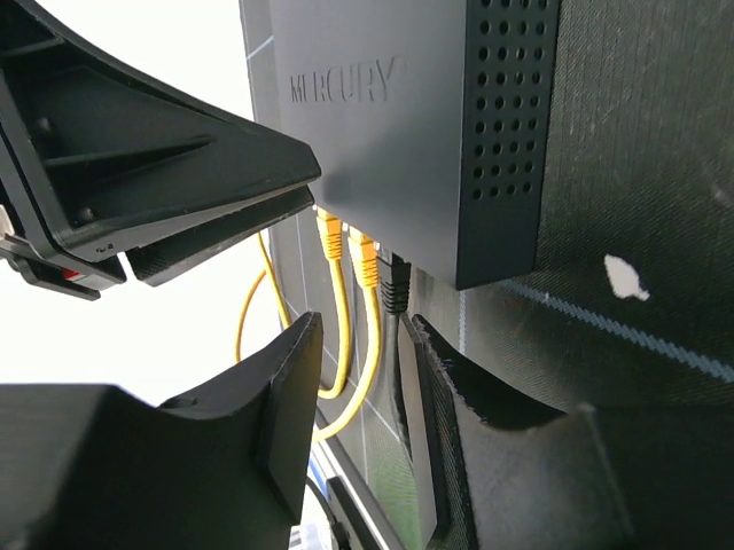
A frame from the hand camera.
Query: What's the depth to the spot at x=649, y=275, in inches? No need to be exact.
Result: 4 in.
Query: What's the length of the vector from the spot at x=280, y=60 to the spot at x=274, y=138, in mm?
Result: 81 mm.
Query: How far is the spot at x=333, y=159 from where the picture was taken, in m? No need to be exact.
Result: 0.17 m.
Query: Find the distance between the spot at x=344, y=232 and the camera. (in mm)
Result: 247 mm.
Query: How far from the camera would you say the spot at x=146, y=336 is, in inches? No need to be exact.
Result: 19 in.
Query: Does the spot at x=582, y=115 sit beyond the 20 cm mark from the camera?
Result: Nope.
